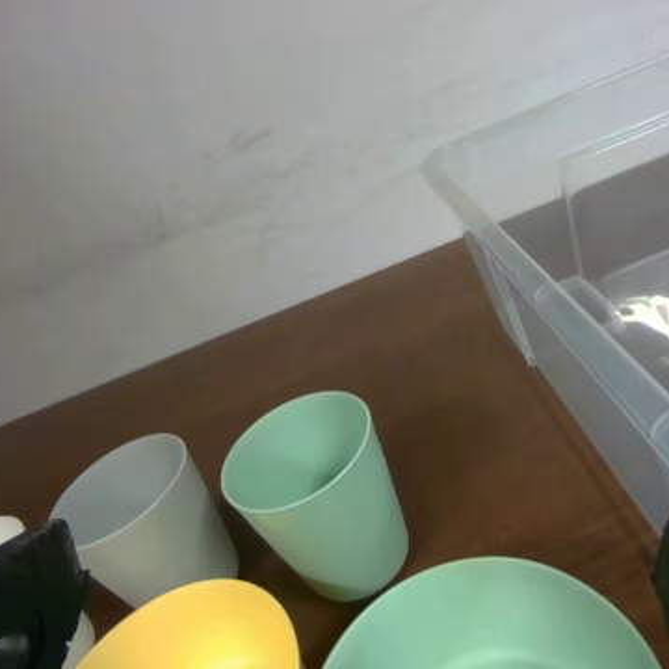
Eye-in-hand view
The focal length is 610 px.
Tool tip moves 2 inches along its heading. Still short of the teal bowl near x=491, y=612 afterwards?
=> yes
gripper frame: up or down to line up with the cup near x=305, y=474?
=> down
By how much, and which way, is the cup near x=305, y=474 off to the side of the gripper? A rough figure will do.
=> left by 4 centimeters
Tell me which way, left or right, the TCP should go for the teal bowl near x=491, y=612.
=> right
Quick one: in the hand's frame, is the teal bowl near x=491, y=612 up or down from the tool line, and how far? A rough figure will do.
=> down by 13 centimeters
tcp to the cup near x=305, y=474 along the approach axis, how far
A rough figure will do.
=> about 19 centimeters
